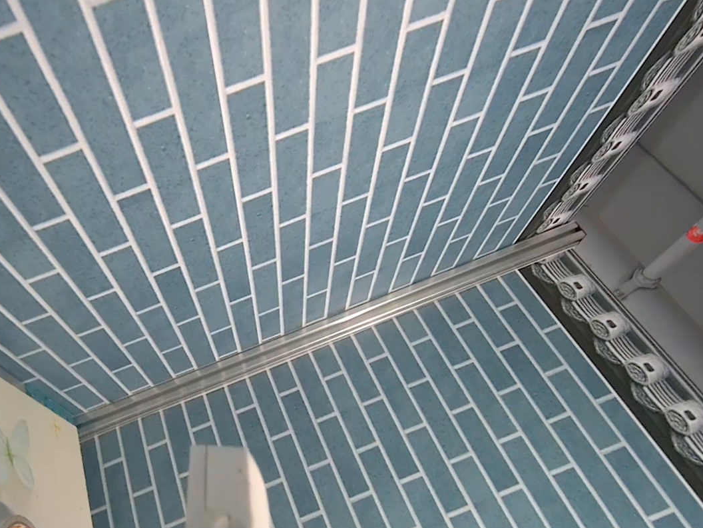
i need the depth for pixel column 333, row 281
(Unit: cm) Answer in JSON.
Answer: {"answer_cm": 72.6}
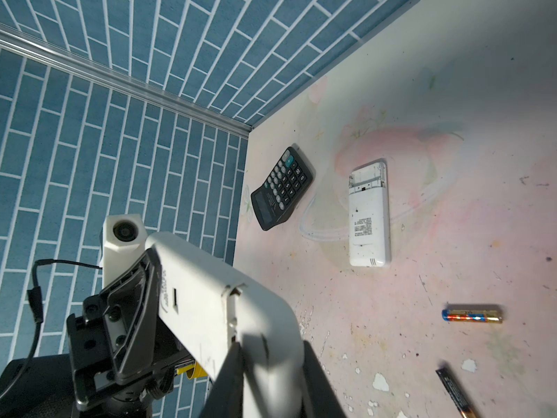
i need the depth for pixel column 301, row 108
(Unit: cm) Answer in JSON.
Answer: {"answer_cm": 52.0}
